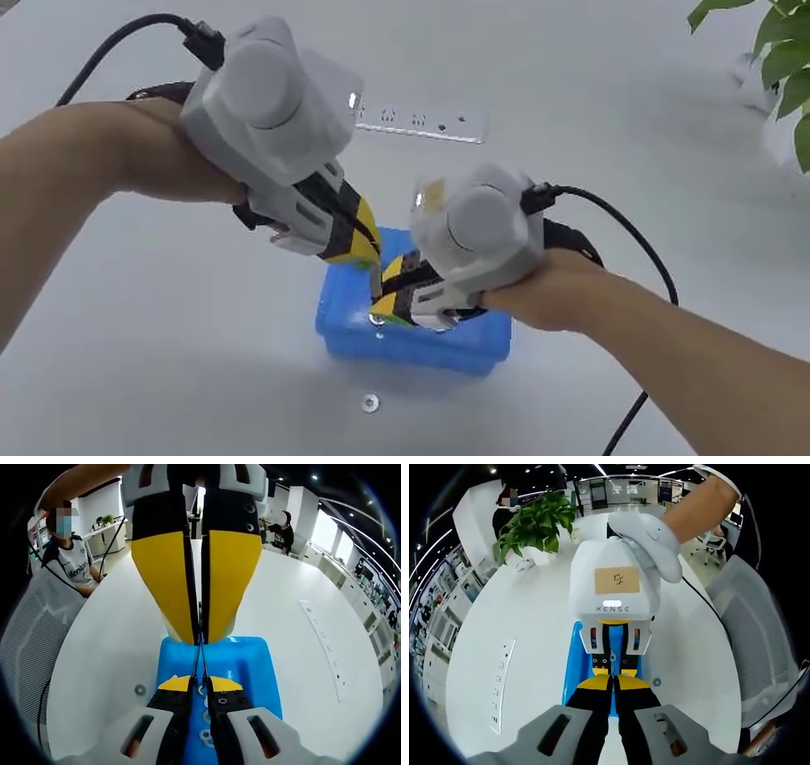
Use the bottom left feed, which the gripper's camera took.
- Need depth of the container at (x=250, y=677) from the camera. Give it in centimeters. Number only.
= 15.6
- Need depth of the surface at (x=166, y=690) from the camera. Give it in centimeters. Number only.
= 7.9
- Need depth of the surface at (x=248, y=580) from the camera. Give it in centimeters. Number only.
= 4.9
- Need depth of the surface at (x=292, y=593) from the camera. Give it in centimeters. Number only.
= 32.7
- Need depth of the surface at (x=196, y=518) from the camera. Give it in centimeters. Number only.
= 65.2
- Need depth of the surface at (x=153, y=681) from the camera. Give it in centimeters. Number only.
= 15.4
